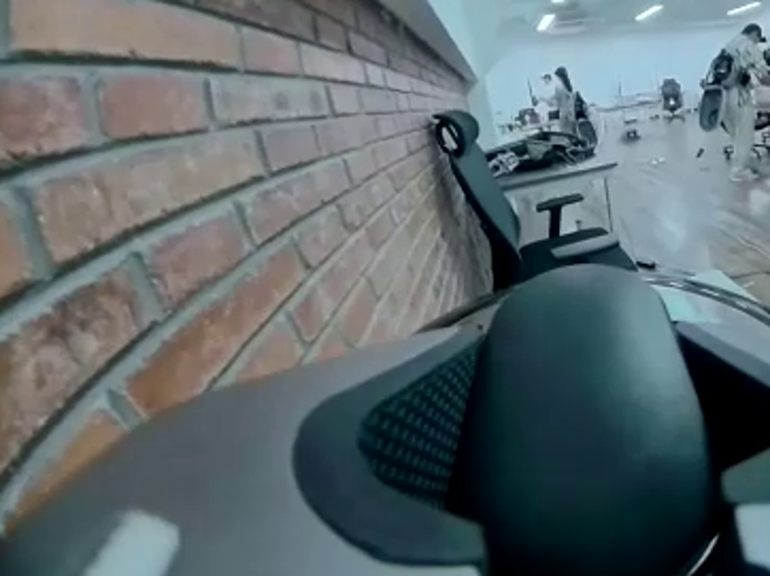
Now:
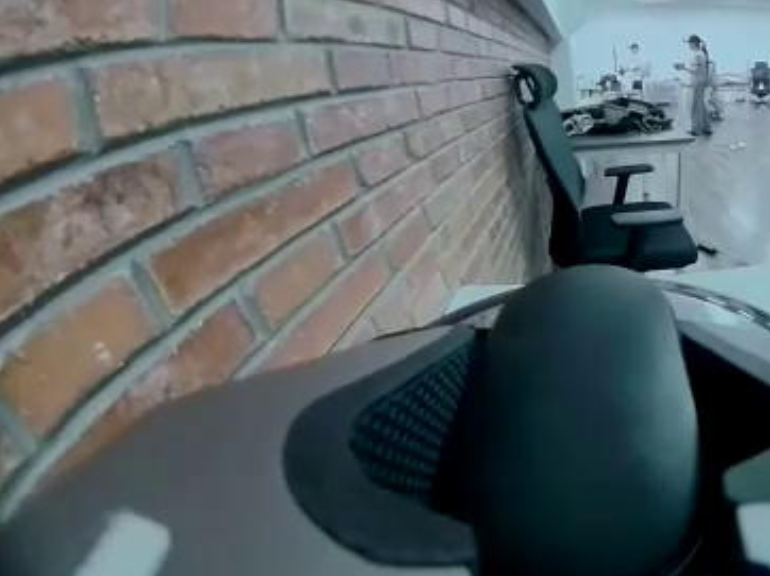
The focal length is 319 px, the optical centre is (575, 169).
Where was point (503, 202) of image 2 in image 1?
[441, 256]
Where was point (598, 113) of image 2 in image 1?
[522, 150]
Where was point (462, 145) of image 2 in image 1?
[394, 206]
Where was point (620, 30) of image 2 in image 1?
[531, 62]
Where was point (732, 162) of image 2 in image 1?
[655, 177]
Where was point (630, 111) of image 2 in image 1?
[553, 144]
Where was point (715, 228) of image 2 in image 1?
[650, 243]
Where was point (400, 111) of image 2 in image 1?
[332, 183]
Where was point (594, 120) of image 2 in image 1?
[519, 157]
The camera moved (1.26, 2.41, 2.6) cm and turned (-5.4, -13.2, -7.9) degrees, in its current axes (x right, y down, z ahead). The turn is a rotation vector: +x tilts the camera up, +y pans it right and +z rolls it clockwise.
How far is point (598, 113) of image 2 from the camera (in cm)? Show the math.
Match in image 1: (522, 150)
Lens distortion: small
Without the rotation = (522, 150) rotated by (5.4, 13.2, 7.9) degrees = (601, 118)
Shift in y = 118 − 113 = 5 px, too small to triangulate
Depth ≈ 196.0 cm
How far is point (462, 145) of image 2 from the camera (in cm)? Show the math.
Match in image 1: (394, 206)
Lens distortion: too large to triangulate
Depth ≈ 66.8 cm
